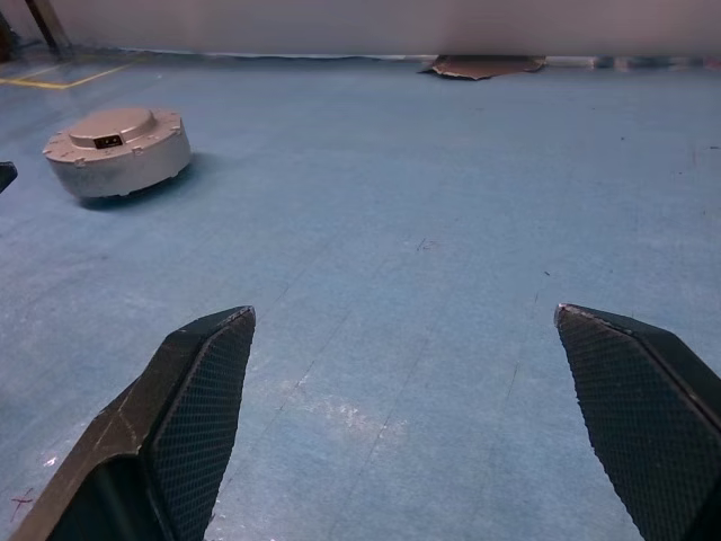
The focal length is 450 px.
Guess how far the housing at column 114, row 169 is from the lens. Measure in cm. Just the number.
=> 31.9
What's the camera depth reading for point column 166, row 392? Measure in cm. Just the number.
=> 6.7
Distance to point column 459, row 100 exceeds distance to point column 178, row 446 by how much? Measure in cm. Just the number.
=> 37.1
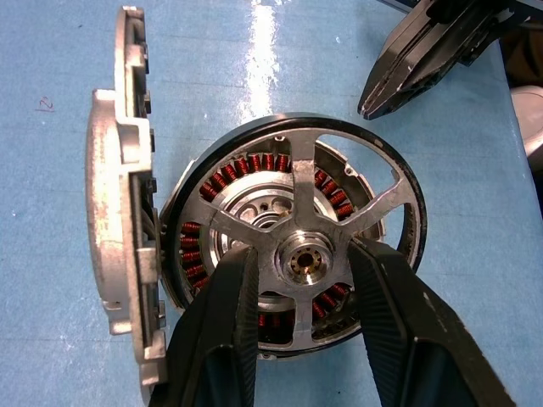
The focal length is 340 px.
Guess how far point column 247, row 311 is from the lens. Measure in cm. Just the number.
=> 7.1
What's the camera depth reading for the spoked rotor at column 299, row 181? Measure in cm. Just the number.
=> 9.5
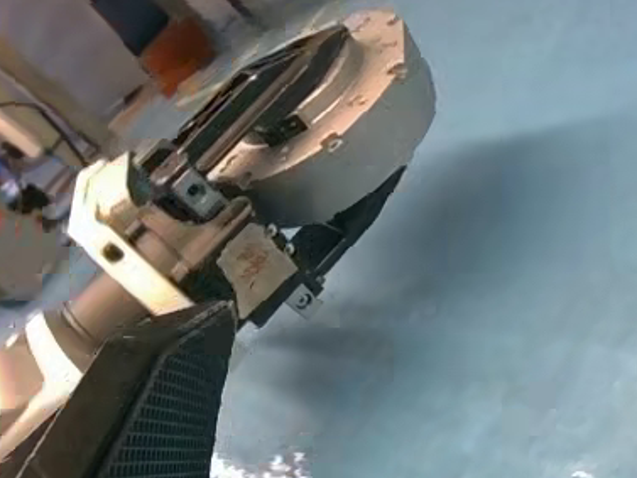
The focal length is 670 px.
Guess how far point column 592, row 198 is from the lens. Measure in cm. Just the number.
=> 25.3
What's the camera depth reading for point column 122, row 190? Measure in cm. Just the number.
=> 21.6
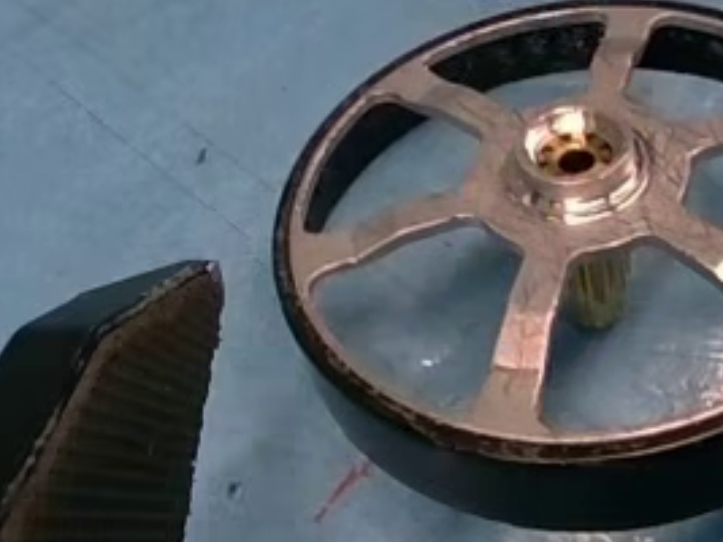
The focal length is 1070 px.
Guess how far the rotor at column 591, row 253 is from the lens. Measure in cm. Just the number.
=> 12.6
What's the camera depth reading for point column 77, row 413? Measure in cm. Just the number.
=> 7.6
